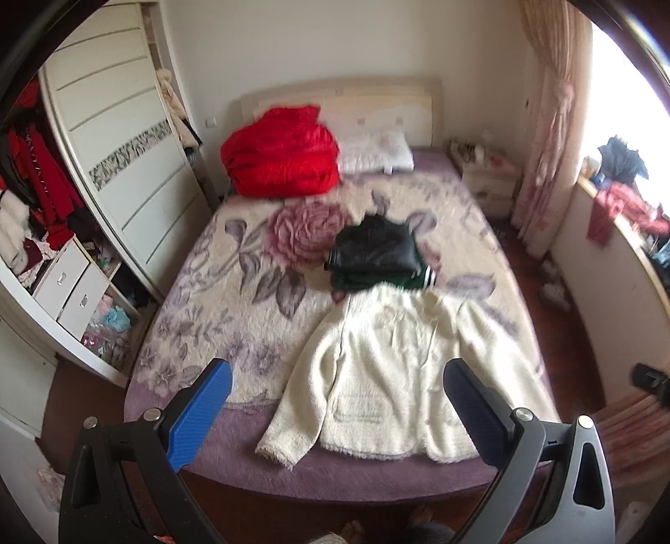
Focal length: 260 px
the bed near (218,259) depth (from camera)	102.7 cm
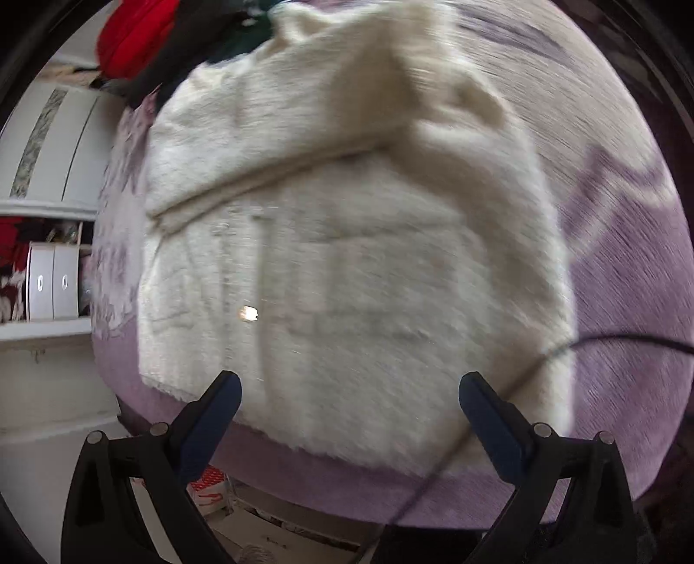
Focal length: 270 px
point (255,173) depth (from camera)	21.9 cm
